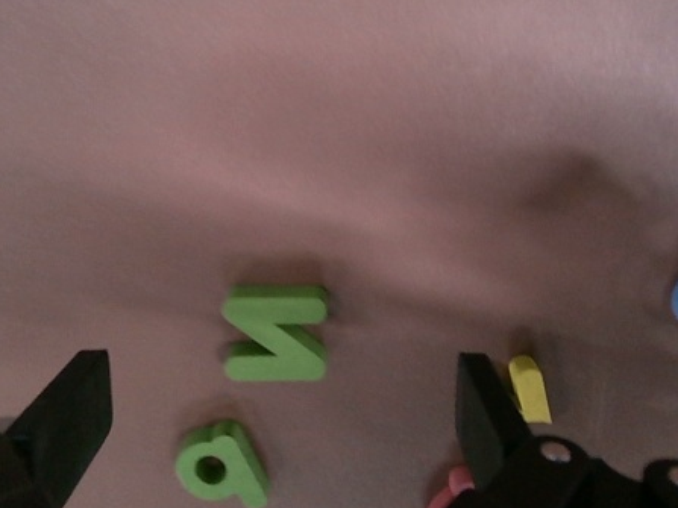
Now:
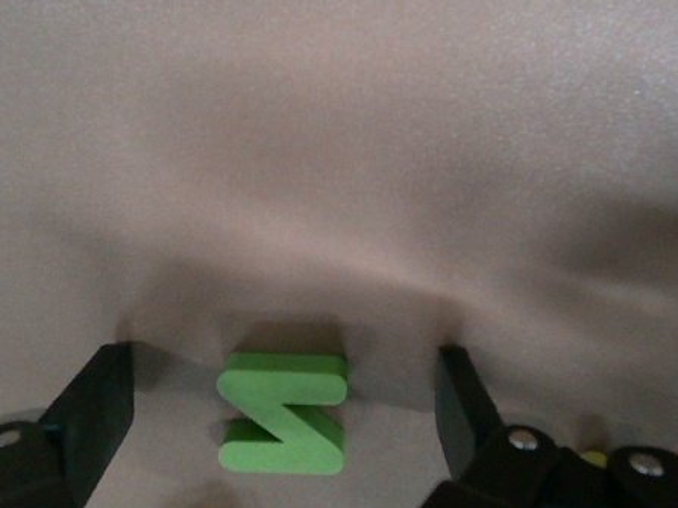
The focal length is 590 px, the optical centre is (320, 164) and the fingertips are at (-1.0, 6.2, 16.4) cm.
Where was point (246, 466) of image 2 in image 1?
[247, 376]
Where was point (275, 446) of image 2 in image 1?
[270, 359]
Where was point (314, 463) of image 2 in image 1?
[302, 372]
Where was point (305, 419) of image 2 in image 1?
[293, 336]
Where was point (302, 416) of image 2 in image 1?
[291, 333]
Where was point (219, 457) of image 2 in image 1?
[225, 369]
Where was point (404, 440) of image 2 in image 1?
[374, 353]
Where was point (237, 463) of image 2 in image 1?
[240, 374]
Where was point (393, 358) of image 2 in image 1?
[363, 286]
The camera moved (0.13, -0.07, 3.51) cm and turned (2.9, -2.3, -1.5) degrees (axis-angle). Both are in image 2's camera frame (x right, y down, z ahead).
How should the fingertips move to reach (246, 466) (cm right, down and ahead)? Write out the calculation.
Match in image 1: (247, 376)
Lens distortion: small
Without the rotation = (247, 376) rotated by (-2.9, 2.3, 1.5) degrees = (264, 408)
Disparity in y = 408 - 466 = -58 px
Pixels from centre = 408 - 164 = 244 px
Depth = (focal length * move down - pixels from centre * move ahead) / disparity = (590 * (-0.07) - 244 * 3.51) / (-58) = (-41.3 - 856.44) / (-58) = -897.74 / (-58) = 15.5 cm
Right of the camera = (x - centre x) * depth / focal length = (246 - 320) * 15.5 / 590 = -1.9 cm
Down from the camera = (y - centre y) * depth / focal length = (466 - 164) * 15.5 / 590 = 7.9 cm
From the fingertips = (right, down, depth) - fingertips = (-1.9, 7.9, 15.5) - (-1.0, 6.2, 16.4) = (-0.9, 1.7, -0.9) cm
Between the fingers? maybe
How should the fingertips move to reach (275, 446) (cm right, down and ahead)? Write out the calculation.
Match in image 1: (270, 359)
Lens distortion: small
Without the rotation = (270, 359) rotated by (-2.9, 2.3, 1.5) degrees = (288, 391)
Disparity in y = 391 - 446 = -55 px
Pixels from centre = 391 - 164 = 227 px
Depth = (focal length * move down - pixels from centre * move ahead) / disparity = (590 * (-0.07) - 227 * 3.51) / (-55) = (-41.3 - 796.77) / (-55) = -838.07 / (-55) = 15.2 cm
Right of the camera = (x - centre x) * depth / focal length = (275 - 320) * 15.2 / 590 = -1.2 cm
Down from the camera = (y - centre y) * depth / focal length = (446 - 164) * 15.2 / 590 = 7.3 cm
From the fingertips = (right, down, depth) - fingertips = (-1.2, 7.3, 15.2) - (-1.0, 6.2, 16.4) = (-0.2, 1.1, -1.2) cm
Between the fingers? yes
